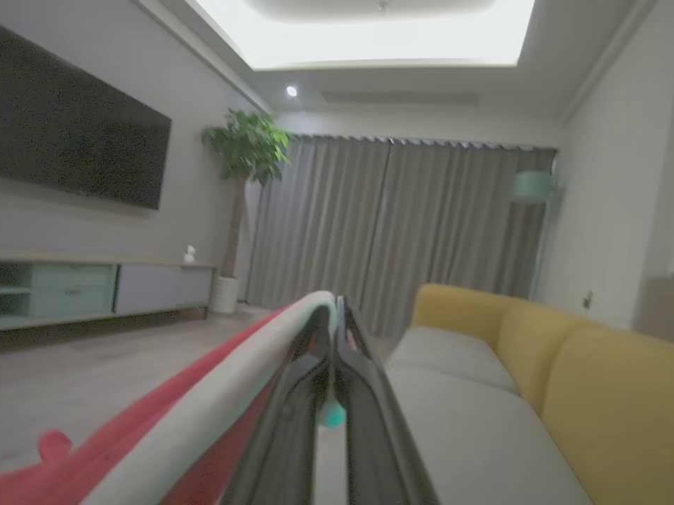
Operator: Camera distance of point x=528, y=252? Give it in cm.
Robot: Approx. 325.7 centimetres.
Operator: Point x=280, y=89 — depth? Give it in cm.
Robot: Approx. 368.3 centimetres.
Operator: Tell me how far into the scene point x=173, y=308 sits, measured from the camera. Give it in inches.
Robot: Approx. 101.5 inches.
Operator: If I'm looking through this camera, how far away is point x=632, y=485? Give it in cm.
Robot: Approx. 61.0 centimetres.
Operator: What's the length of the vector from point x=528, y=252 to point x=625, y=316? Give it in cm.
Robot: Approx. 194.2 centimetres.
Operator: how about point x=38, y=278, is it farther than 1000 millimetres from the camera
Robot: Yes.
